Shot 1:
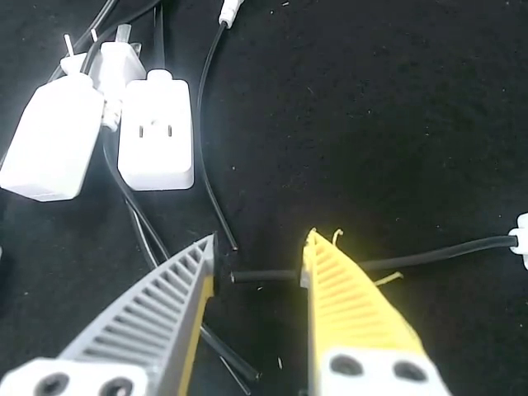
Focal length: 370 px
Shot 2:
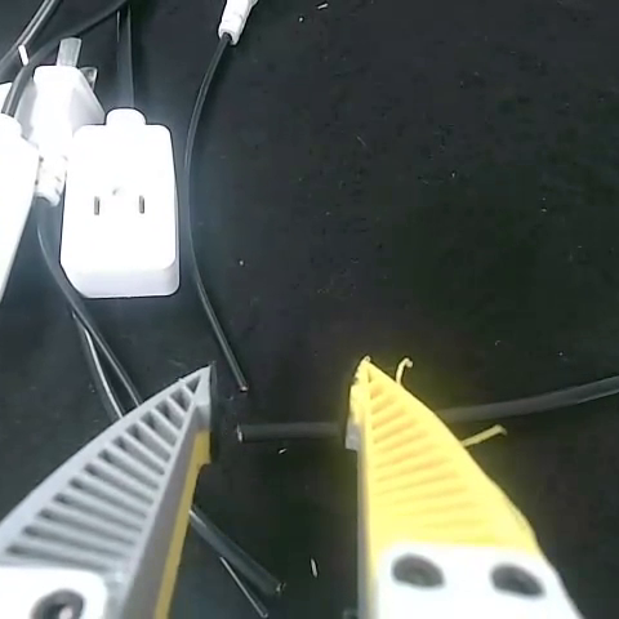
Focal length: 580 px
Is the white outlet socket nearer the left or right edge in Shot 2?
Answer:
Left.
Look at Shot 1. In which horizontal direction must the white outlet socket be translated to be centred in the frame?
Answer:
Right.
